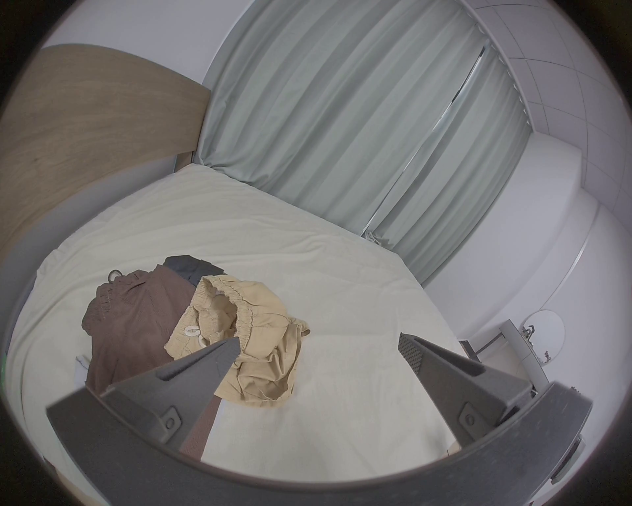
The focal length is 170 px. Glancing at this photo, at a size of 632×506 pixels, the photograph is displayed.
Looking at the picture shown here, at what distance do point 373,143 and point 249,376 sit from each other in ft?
4.48

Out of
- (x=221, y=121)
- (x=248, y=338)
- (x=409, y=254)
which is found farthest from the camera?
(x=409, y=254)

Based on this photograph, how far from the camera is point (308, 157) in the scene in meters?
1.05

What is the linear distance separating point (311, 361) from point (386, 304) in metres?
0.54

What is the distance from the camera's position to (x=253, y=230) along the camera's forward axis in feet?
2.25

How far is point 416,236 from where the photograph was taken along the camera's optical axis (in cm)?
160.6

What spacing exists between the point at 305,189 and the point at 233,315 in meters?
1.07

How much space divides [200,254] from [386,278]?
992mm

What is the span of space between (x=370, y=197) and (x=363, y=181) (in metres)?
0.15

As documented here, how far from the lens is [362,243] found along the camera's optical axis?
1.37 meters

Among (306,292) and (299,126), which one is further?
(299,126)

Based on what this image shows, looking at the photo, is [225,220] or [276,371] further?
[225,220]

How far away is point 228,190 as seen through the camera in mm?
853

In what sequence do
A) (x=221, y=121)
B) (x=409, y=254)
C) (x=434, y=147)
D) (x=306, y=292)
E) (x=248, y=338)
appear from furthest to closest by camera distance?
(x=409, y=254) → (x=434, y=147) → (x=221, y=121) → (x=306, y=292) → (x=248, y=338)

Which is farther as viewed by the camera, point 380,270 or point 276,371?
point 380,270

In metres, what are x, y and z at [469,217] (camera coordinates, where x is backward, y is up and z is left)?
(-1.494, 0.407, -1.738)

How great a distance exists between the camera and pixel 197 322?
27.2 centimetres

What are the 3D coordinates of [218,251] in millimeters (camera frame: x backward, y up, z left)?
(-491, 5, 303)

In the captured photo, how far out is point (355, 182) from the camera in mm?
1207

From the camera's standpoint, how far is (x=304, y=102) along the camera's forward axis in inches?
32.89

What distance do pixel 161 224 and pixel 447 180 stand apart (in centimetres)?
194.1

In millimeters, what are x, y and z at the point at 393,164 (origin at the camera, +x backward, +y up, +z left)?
(-1139, 676, -592)

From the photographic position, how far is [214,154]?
0.91 metres
